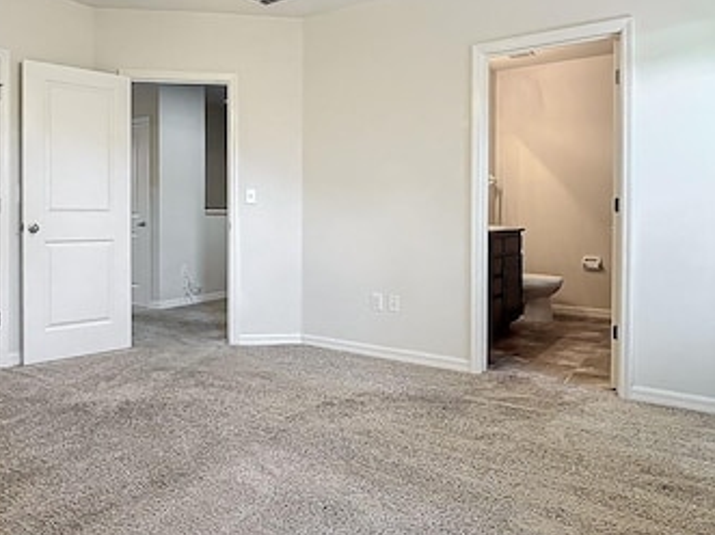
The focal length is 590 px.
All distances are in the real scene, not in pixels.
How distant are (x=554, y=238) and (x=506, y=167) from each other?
36.0 inches

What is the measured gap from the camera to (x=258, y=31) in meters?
4.41

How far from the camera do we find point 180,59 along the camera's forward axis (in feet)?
14.0

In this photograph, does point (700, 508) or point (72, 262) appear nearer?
point (700, 508)

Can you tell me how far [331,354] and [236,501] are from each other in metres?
2.30

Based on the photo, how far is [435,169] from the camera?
4048 millimetres

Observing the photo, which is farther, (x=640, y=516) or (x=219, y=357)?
(x=219, y=357)

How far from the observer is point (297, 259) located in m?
4.67

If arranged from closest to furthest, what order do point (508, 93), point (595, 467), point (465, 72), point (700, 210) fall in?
point (595, 467) → point (700, 210) → point (465, 72) → point (508, 93)

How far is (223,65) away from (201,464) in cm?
312

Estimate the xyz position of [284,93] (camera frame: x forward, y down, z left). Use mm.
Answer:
(4513, -1384, 603)

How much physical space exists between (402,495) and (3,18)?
3.75 m

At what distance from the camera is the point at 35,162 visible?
12.2 ft

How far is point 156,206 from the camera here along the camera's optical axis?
6442 millimetres

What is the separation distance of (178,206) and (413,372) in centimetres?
387

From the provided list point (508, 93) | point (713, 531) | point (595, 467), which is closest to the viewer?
point (713, 531)

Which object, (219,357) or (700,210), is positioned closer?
(700,210)

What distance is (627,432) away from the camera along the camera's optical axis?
2983 mm

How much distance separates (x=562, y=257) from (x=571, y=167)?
938 mm

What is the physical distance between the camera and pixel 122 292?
14.1 ft

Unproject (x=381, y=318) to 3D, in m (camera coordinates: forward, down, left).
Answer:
(4.36, 0.35, -0.14)

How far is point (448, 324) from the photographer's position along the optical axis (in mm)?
4086

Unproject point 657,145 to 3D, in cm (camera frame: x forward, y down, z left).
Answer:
(334, -67, -158)
